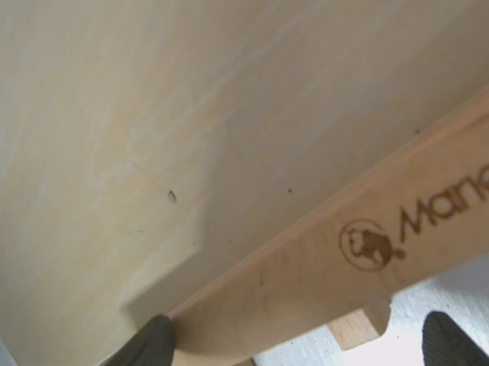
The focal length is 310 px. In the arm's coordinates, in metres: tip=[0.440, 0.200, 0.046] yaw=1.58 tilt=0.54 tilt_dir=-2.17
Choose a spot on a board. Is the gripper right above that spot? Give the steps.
Board: at (143, 48)
Spot straight below the gripper: (289, 329)
Offset right in the picture ≈ -0.053 m
Offset up in the picture ≈ 0.078 m
Picture right, in the arm's axes = (cos(yaw), sin(yaw)) = (cos(1.58), sin(1.58)) = (-0.009, 1.000)
Picture up, in the arm's axes = (-sin(yaw), cos(yaw)) = (-1.000, -0.009)
Move = offset right × picture right + offset up × picture up = -0.053 × (-0.009, 1.000) + 0.078 × (-1.000, -0.009) = (-0.078, -0.054) m
Target = tip + move = (0.440, 0.200) + (-0.078, -0.054) = (0.362, 0.146) m
Distance to move = √((-0.078)² + (-0.054)²) = 0.095 m
Lined up (within 0.02 m)? 0.095 ≥ 0.02, so no
